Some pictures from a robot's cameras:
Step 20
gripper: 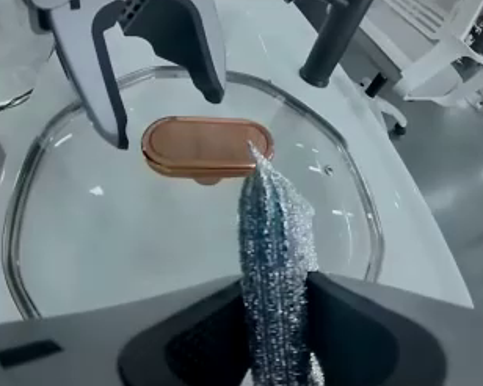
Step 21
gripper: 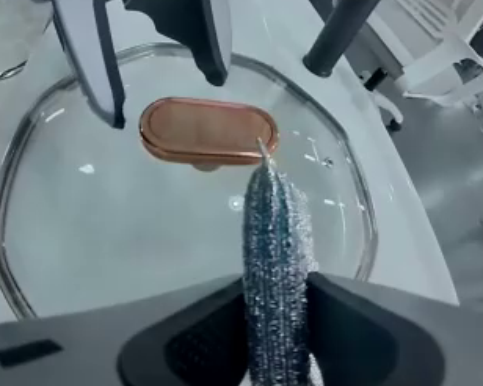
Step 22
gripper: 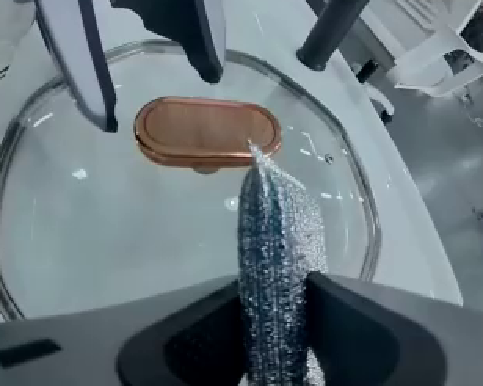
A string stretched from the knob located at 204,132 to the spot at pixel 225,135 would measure 1.0 cm.
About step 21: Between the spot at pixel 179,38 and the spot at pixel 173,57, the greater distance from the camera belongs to the spot at pixel 173,57.
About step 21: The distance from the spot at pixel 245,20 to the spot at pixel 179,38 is 19.4 cm.
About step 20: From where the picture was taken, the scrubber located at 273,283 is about 8.3 cm away.
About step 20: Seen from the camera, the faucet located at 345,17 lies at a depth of 20.3 cm.
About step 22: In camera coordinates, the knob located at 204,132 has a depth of 11.3 cm.
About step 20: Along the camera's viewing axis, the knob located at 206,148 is 12.8 cm out.
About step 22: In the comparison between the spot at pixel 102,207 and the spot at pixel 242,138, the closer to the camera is the spot at pixel 242,138.
